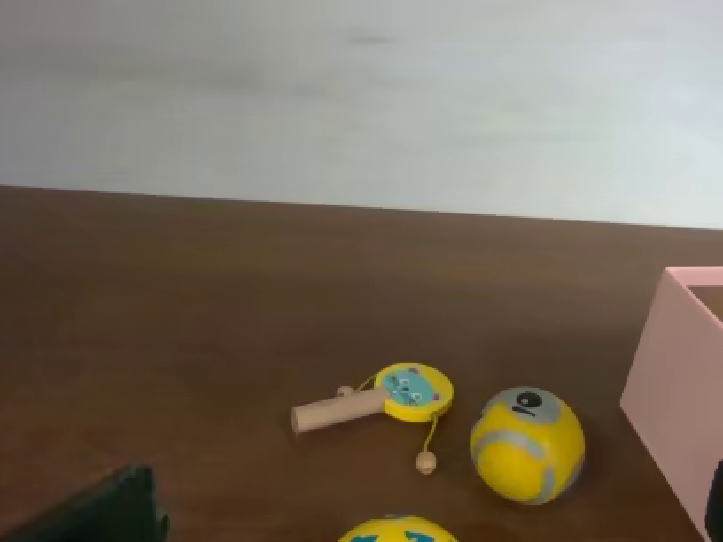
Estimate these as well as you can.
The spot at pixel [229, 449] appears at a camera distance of 33 centimeters.
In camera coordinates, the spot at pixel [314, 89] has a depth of 57 centimeters.
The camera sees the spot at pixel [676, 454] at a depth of 29 centimeters.
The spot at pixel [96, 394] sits 37 centimeters from the camera.
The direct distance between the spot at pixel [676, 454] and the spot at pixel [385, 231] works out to 35 centimeters.
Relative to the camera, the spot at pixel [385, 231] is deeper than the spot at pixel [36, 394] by 20 centimeters.
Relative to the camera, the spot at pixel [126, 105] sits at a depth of 59 centimeters.
